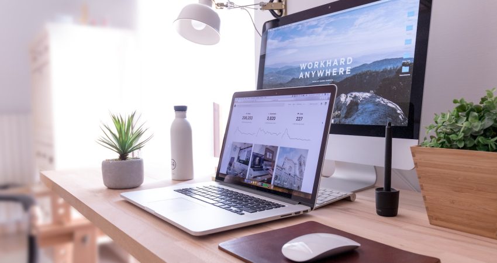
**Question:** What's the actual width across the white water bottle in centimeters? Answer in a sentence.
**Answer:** A grasp on the white water bottle requires a jaw opening of about 5.2 cm.

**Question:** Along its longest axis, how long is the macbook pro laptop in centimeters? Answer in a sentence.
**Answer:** The estimate for the length of the macbook pro laptop is 41.6 cm.

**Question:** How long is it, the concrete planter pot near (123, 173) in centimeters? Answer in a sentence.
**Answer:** The physical length of the concrete planter pot near (123, 173) comes to roughly 9.7 cm.

